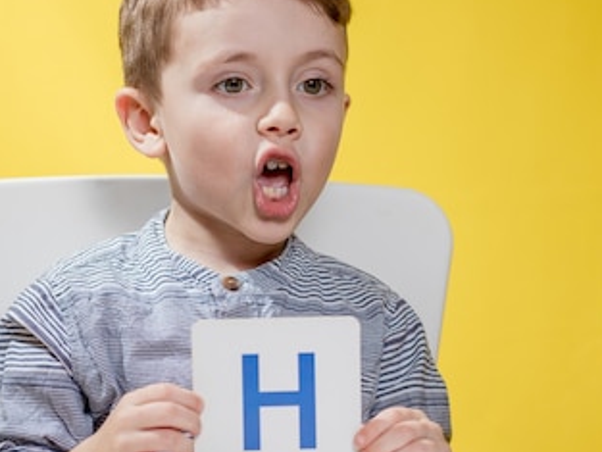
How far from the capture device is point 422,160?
2.75 metres

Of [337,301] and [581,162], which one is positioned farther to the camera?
[581,162]

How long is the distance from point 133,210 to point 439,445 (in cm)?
53

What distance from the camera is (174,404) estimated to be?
4.16 feet

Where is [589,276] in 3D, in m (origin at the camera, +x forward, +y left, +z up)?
(2.80, -0.50, -0.09)

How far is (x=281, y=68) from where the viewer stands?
165 centimetres

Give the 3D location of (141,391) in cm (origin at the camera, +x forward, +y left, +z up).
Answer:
(133, 13, -14)

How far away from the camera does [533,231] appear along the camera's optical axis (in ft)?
9.12

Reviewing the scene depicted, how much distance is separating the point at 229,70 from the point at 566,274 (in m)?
1.27

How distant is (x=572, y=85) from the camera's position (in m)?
2.79

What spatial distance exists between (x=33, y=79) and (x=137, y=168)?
0.75 feet

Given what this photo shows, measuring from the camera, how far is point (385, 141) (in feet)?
8.98

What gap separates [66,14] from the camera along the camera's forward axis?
2688mm

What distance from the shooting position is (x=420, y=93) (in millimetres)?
2759

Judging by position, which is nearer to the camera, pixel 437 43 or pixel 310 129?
pixel 310 129

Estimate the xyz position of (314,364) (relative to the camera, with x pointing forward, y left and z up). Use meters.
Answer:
(1.26, -0.01, -0.11)

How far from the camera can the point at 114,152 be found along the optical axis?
2684 millimetres

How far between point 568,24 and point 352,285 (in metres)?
1.24

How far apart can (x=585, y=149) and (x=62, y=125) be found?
0.90 metres

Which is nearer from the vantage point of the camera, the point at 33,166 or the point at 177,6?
the point at 177,6

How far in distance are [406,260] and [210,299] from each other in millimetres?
234
